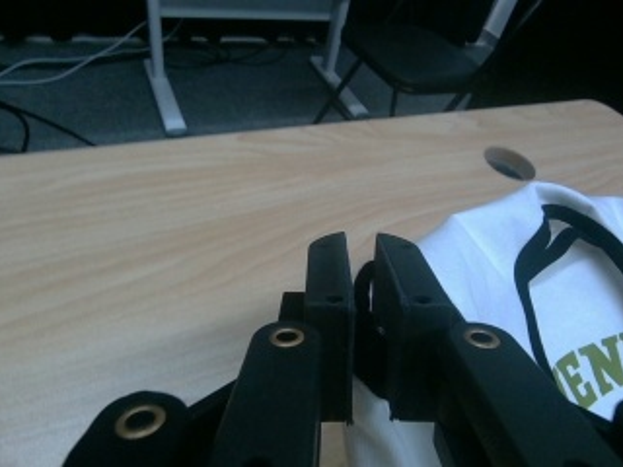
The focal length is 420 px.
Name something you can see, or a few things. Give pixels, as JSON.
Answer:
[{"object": "black-edged fabric", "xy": [489, 242]}]

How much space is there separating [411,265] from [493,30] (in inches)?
113.51

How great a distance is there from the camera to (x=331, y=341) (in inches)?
3.08

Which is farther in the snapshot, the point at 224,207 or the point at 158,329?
the point at 224,207

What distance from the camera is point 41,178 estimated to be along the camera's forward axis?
26.7cm

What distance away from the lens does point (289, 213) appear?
28.7 centimetres

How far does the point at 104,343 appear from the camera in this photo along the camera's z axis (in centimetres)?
20.3

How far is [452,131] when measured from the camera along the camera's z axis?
406mm

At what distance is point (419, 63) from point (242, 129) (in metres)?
0.67

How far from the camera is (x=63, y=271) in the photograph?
22.5cm

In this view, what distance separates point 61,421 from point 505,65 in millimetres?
1264

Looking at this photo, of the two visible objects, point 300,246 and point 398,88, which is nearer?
point 300,246

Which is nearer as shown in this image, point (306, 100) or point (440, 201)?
point (440, 201)

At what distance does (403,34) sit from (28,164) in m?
1.28

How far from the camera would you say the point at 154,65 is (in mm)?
1565

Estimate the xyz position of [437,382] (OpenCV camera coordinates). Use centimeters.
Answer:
(2.3, 2.7, 7.6)

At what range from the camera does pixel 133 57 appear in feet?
5.67

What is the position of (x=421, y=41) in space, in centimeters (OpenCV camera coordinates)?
(34.0, -59.4, 129.6)
